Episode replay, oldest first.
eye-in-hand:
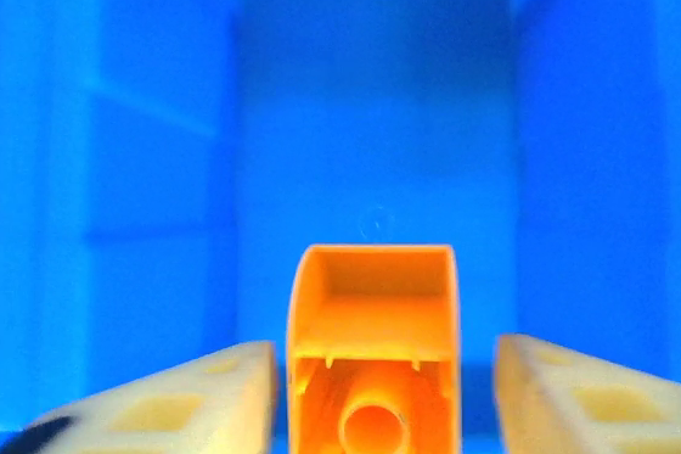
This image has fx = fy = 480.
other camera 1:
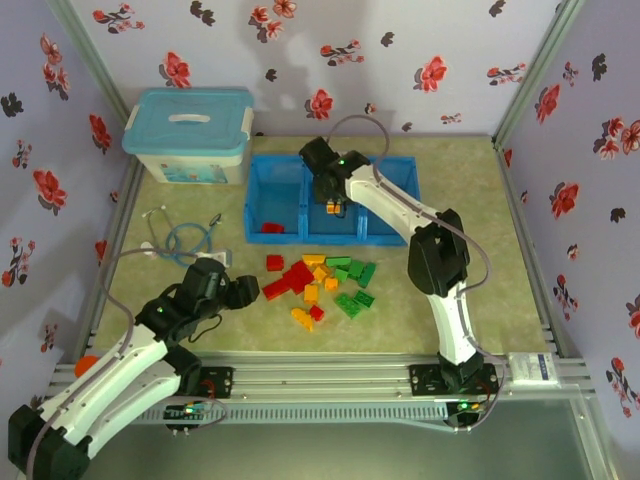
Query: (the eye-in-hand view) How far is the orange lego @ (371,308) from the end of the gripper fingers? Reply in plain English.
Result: The orange lego @ (371,308) lies roughly 16 millimetres from the fingertips.
